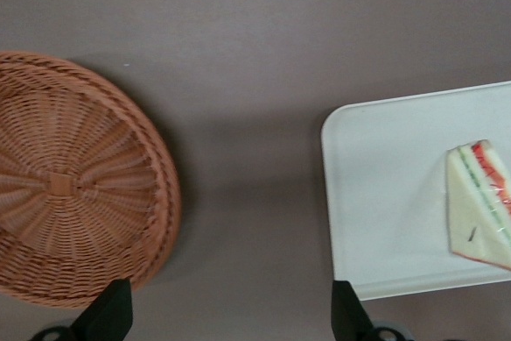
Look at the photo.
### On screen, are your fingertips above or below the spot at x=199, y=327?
above

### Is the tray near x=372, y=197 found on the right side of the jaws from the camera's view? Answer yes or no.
yes

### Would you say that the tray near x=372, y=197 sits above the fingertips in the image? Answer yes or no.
yes

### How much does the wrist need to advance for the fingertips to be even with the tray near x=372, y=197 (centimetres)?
~26.1 cm

